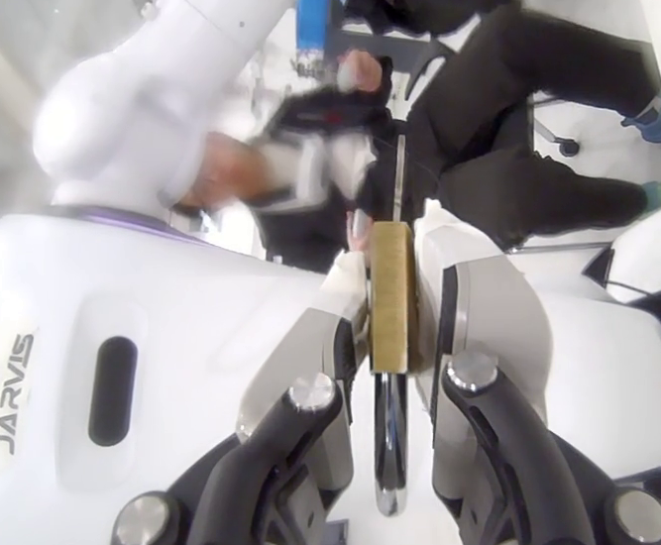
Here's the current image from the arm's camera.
The Euclidean distance from point (201, 512) to the flat brass padlock seen at (390, 308) measures 5.8cm.
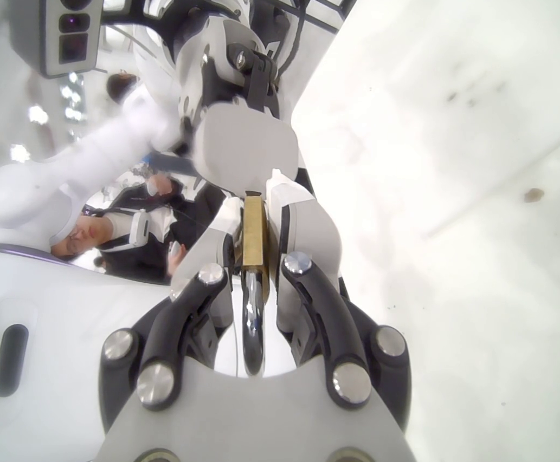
The Euclidean distance from point (446, 411) to the lock seen at (250, 236) measures 29.6cm.
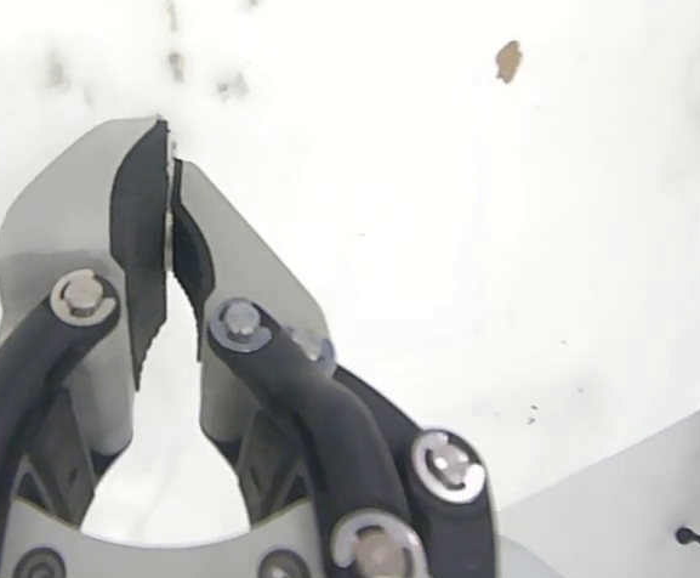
The Euclidean distance from point (377, 188) to point (659, 502) measures 231.3cm.
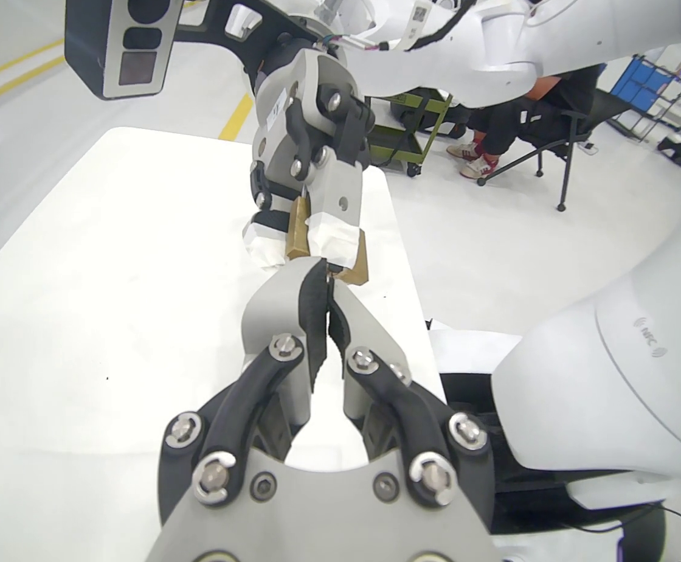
The Euclidean distance from the brass lock seen at (296, 234) to point (160, 352) measures 28.1cm.
